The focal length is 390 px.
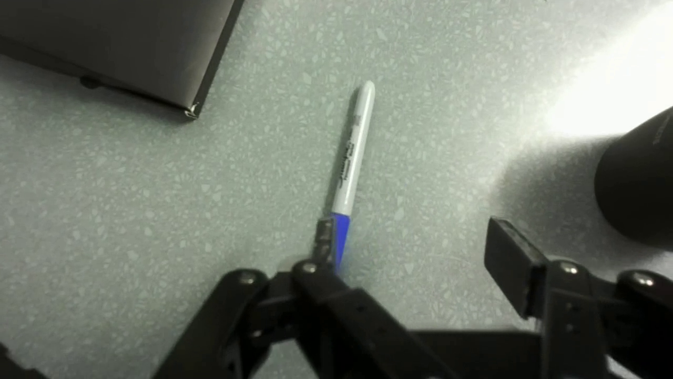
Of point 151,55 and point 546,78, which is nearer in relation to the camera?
point 151,55

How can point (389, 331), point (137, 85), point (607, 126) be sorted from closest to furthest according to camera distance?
point (389, 331)
point (137, 85)
point (607, 126)

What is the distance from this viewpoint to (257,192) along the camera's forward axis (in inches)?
9.61

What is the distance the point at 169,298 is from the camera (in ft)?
0.779

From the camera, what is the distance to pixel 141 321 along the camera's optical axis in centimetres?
23.6

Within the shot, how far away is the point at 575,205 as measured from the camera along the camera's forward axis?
0.785 ft

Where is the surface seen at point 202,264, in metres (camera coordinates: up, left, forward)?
(-0.046, 0.085, 0.240)

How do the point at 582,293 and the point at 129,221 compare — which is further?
the point at 129,221

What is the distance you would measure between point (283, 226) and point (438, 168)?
0.104 meters

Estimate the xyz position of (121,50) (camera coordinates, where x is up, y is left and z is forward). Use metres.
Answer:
(0.081, 0.125, 0.223)

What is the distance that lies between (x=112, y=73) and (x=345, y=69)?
13.8 cm

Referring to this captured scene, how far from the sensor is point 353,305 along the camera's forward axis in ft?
0.314

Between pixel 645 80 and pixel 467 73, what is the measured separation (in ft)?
0.370

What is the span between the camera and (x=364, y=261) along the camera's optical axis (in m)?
0.238

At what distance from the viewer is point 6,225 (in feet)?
0.803

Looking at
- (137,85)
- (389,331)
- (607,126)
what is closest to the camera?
(389,331)

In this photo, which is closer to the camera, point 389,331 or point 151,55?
point 389,331

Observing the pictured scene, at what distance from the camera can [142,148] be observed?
24.9 centimetres

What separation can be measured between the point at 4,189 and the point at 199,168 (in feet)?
0.412

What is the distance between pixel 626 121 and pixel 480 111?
0.301 ft

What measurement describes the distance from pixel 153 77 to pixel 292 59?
8.5cm

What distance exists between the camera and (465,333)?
0.095 meters

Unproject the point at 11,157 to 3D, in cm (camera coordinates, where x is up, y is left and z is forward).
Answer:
(2.2, 21.1, 25.0)
